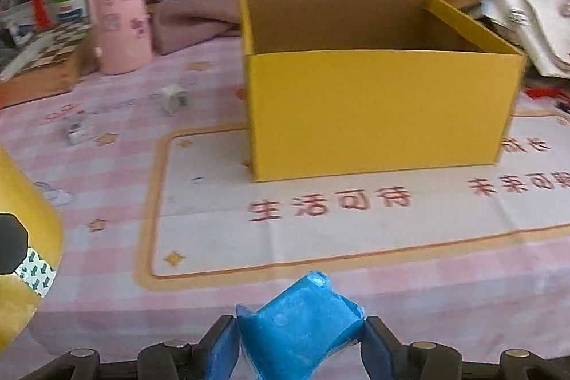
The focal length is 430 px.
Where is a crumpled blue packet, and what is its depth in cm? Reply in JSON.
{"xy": [298, 341], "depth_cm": 12.3}
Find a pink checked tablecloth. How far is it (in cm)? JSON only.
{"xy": [209, 164], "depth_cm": 38.8}
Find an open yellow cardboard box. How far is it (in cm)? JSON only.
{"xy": [381, 101], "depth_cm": 32.6}
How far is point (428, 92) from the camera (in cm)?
32.5
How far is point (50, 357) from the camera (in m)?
0.291
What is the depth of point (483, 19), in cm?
62.2
